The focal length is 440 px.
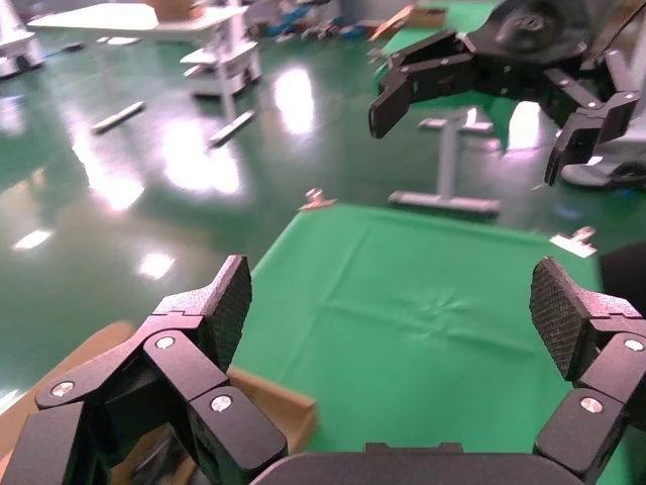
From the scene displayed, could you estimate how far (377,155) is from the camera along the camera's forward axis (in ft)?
9.286

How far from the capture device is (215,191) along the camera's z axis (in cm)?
260.5

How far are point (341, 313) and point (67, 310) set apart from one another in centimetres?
163.9

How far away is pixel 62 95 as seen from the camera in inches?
159.11

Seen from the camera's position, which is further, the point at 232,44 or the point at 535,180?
the point at 232,44

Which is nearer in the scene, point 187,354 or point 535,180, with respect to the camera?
point 187,354

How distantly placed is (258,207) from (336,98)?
5.396ft

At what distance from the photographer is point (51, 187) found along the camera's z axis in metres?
2.767

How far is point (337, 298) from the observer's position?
0.738 meters

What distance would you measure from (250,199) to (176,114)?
150.8 centimetres

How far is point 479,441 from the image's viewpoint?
524 millimetres

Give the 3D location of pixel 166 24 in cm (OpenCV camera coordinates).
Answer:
(-97.8, -136.9, 286.6)

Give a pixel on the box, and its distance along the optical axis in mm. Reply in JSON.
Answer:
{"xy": [273, 402], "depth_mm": 554}

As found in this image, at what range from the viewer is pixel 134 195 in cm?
263.6

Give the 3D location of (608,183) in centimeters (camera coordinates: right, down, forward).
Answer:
(152.4, -31.7, 220.7)

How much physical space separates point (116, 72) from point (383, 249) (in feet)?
15.065

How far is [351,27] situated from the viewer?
532.3cm

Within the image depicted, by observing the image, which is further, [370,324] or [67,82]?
[67,82]
